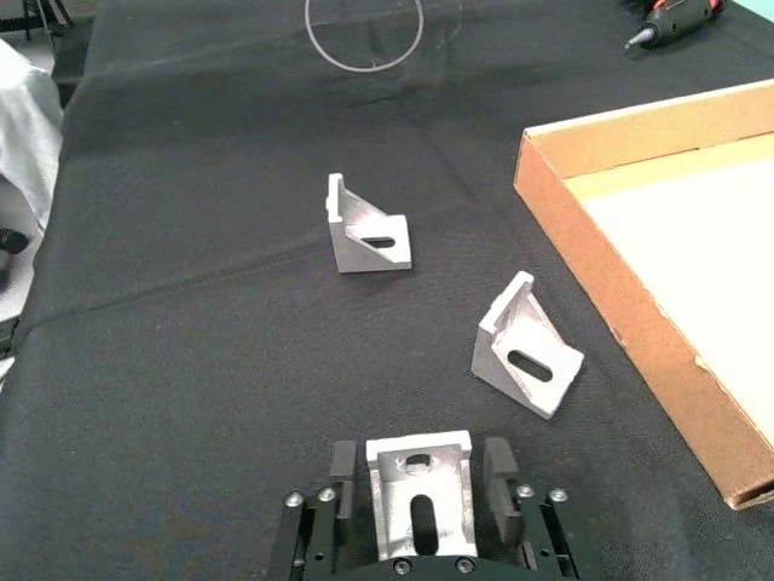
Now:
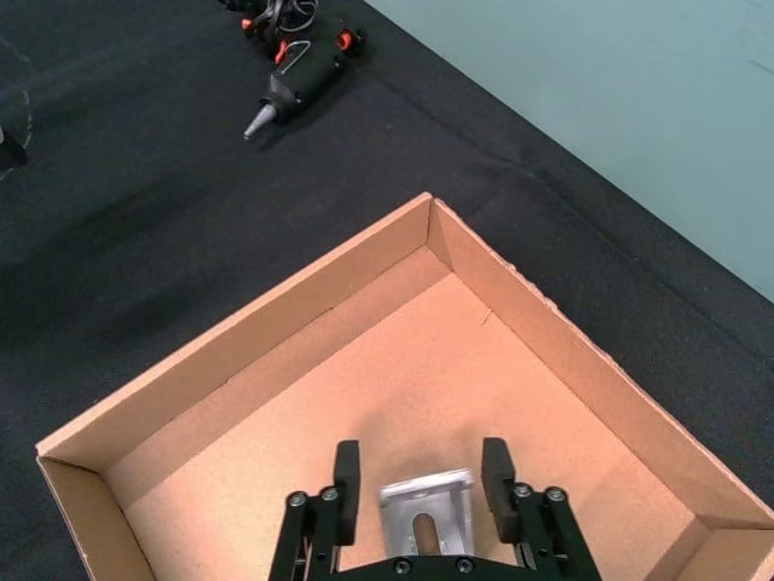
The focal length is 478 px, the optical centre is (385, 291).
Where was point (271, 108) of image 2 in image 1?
[651, 31]
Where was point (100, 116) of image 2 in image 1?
[508, 23]
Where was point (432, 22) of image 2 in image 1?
hidden
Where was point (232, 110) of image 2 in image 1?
[607, 36]
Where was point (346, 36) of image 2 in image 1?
[713, 0]
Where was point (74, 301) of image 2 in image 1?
[495, 107]
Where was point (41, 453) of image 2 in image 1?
[530, 135]
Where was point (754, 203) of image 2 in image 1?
out of view
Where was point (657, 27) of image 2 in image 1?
out of view
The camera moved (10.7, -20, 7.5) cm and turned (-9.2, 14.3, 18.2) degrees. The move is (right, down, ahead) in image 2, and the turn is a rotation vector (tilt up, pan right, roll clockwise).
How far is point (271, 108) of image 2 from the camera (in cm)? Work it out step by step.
In image 1: (651, 31)
Lens distortion: small
Without the rotation = (651, 31) rotated by (9.2, -14.3, -18.2) degrees = (428, -107)
Parallax in y = -107 - 108 = -215 px
Pixels from centre = -107 - 291 = -398 px
Depth = (focal length * move down - pixels from centre * move ahead) / parallax = (478 * (-20) - (-398) * 7.5) / (-215) = (-9560 - (-2985)) / (-215) = -6575 / (-215) = 30.6 cm
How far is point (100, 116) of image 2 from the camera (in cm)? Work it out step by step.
In image 1: (508, 23)
Lens distortion: small
Without the rotation = (508, 23) rotated by (9.2, -14.3, -18.2) degrees = (284, -93)
Parallax in y = -93 - 116 = -209 px
Pixels from centre = -93 - 291 = -384 px
Depth = (focal length * move down - pixels from centre * move ahead) / parallax = (478 * (-20) - (-384) * 7.5) / (-209) = (-9560 - (-2880)) / (-209) = -6680 / (-209) = 32.0 cm
